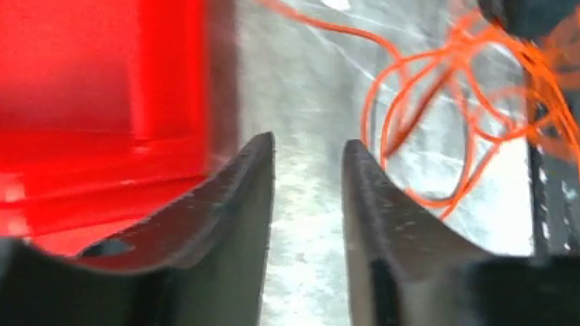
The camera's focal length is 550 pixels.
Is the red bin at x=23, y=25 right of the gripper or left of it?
I'm going with left.
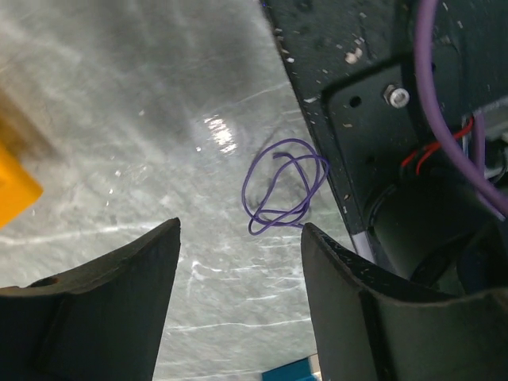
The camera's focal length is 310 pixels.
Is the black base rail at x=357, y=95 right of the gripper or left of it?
I'm going with right.
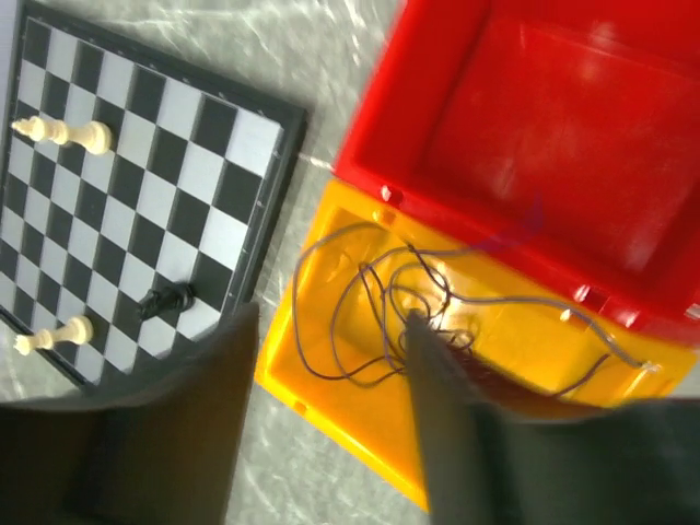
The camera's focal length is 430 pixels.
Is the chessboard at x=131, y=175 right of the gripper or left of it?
I'm going with left.
